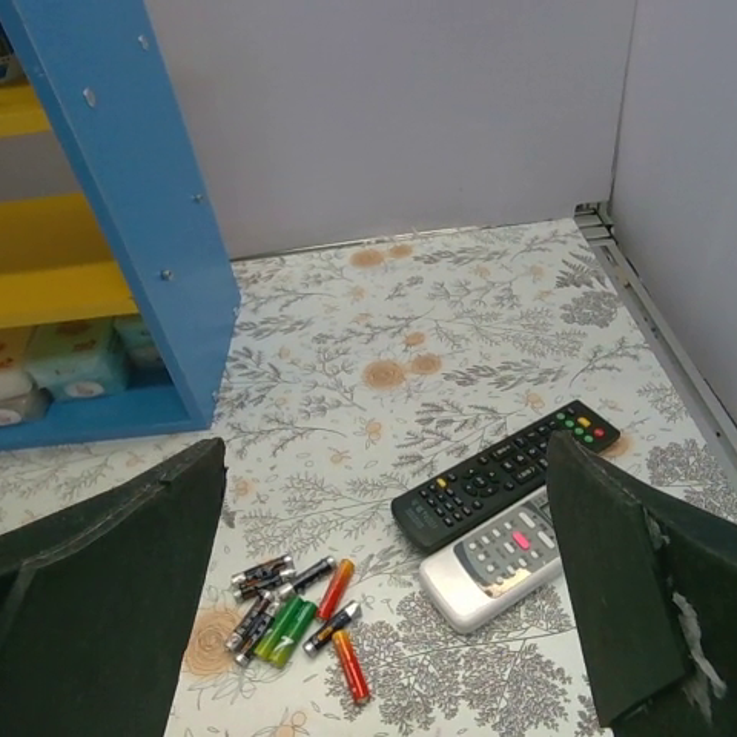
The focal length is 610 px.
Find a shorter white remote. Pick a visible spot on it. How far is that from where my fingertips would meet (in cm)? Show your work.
Where the fingertips would meet: at (384, 453), depth ≈ 14.9 cm
Shorter white remote: at (476, 576), depth ≈ 38.6 cm
Ahead = object depth − fingertip depth = 38.6 − 14.9 = 23.7 cm
Right of the fingertips ≈ 5.7 cm
Down from the fingertips ≈ 11.0 cm
Distance = √(ahead² + right² + down²) = √(23.7² + 5.7² + 11.0²) = 26.7 cm
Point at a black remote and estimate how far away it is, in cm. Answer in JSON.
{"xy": [453, 502], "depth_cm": 42.0}
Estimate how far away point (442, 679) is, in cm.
35.8
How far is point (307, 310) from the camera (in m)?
0.645
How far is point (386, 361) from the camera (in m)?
0.571
